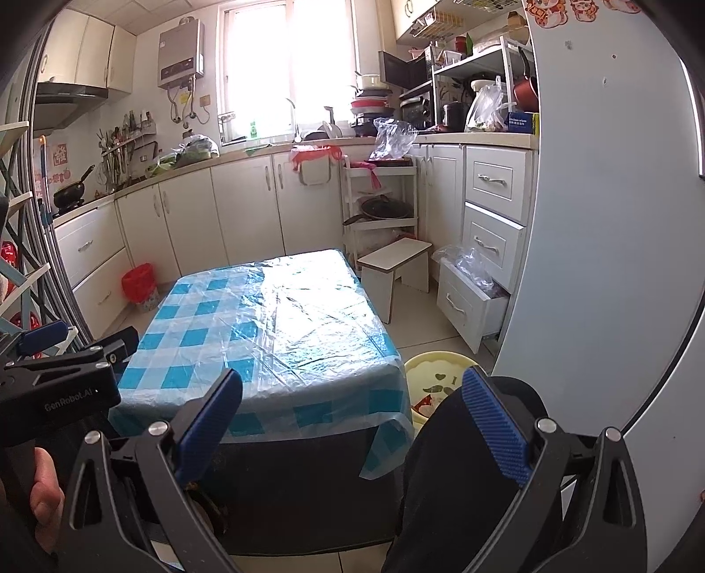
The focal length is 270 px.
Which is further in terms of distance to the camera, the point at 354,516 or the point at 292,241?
the point at 292,241

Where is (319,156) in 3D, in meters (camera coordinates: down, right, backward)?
(-0.700, -0.169, -1.234)

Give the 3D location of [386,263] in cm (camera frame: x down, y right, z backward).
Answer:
(-13.1, 13.6, -109.1)

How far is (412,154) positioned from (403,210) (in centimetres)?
31.7

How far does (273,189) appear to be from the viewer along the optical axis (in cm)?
139.8

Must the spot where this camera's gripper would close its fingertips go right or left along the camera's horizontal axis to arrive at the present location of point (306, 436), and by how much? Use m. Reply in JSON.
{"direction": "left", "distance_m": 0.073}

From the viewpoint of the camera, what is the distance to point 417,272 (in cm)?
135.2

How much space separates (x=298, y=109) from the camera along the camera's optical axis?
5.377 ft

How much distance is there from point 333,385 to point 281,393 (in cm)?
7.1

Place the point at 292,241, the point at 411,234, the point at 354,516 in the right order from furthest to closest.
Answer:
the point at 292,241, the point at 411,234, the point at 354,516

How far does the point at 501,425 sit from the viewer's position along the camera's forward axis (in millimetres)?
74

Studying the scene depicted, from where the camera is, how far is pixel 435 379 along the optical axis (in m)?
0.665

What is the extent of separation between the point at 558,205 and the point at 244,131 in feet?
6.823

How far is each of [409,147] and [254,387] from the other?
1235 millimetres

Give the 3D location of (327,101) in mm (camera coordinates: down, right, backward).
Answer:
(-1438, -186, -1631)

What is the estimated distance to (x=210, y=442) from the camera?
0.078 m

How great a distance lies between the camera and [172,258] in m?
1.457

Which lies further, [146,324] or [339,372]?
[146,324]

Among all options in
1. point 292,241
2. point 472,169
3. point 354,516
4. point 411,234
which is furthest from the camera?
point 292,241

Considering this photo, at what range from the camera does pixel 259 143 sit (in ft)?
5.535

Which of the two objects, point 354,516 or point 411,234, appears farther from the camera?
point 411,234

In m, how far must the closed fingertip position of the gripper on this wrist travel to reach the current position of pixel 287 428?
0.303

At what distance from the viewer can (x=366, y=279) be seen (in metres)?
1.159

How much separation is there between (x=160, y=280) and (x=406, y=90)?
216.7cm

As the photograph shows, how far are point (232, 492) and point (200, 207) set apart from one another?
4.752ft

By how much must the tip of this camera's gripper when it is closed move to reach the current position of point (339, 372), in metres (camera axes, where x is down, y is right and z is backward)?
(0.070, -0.019, -0.238)

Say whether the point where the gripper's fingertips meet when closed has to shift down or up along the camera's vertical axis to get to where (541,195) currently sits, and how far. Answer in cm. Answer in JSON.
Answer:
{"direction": "up", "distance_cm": 22.8}
